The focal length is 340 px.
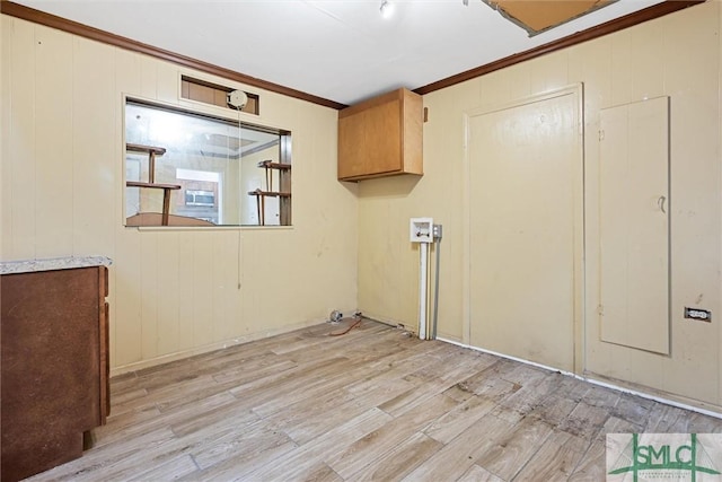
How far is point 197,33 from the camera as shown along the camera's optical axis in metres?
2.40

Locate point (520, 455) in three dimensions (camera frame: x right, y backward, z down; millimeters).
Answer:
(761, -1628, 1021)

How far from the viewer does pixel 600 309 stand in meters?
2.35

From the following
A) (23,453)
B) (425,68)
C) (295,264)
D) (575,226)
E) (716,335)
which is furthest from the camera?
(295,264)

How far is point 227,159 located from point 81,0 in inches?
53.7

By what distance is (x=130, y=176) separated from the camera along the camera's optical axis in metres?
2.60

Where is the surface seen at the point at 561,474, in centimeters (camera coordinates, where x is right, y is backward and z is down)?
(88, -150, 102)

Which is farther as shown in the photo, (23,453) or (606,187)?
(606,187)

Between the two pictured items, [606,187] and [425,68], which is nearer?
[606,187]

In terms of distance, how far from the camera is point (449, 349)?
10.00ft

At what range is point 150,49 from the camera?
8.43ft

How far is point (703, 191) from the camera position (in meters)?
1.97

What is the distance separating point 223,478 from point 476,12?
2.88 m

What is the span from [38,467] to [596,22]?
12.9 feet

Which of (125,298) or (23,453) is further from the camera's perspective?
(125,298)

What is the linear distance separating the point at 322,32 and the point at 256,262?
2013 mm

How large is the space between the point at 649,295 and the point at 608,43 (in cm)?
168

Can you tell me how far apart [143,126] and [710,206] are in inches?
150

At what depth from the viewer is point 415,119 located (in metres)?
3.32

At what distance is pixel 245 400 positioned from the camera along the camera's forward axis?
2.16 meters

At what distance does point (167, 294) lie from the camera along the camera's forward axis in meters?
2.73

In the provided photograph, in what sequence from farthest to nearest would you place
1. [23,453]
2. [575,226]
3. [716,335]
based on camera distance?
1. [575,226]
2. [716,335]
3. [23,453]

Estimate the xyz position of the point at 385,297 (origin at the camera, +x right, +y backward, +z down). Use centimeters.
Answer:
(27, -382, 63)
